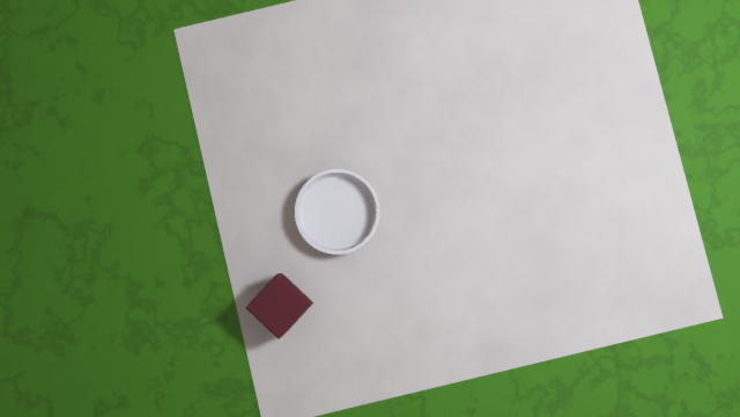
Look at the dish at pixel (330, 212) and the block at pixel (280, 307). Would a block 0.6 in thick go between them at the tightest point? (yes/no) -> yes
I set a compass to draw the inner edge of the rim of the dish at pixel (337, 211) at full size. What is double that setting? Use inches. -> about 2.3 in
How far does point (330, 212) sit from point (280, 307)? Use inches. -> about 3.2 in
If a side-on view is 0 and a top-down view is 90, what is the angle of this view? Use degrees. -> about 86°
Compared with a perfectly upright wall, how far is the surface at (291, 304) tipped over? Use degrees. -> about 90°
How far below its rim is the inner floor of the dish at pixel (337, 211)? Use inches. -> about 0.4 in
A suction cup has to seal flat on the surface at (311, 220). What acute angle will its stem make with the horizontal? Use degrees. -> about 90°
